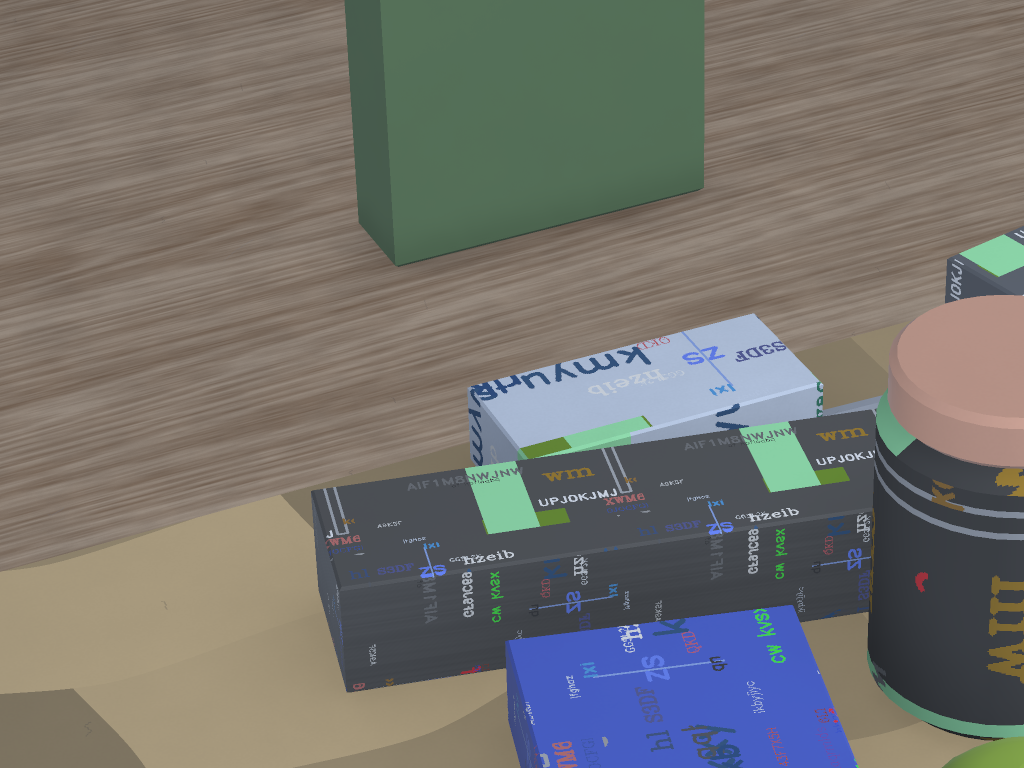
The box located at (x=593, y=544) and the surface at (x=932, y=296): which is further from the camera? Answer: surface at (x=932, y=296)
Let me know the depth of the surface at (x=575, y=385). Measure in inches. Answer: 36.7
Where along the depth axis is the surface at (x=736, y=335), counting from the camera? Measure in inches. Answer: 37.5
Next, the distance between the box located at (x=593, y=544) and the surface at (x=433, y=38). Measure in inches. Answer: 57.6
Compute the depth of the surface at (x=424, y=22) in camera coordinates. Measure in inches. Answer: 89.5
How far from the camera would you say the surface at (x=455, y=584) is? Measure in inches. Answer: 33.2
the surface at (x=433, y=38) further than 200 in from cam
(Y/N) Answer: N
